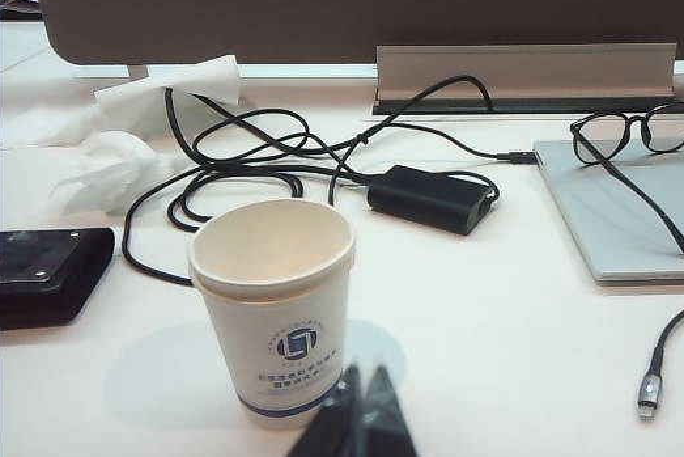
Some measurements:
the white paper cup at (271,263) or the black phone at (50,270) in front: The white paper cup.
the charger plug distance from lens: 45.6 cm.
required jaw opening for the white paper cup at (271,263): 6.3 cm.
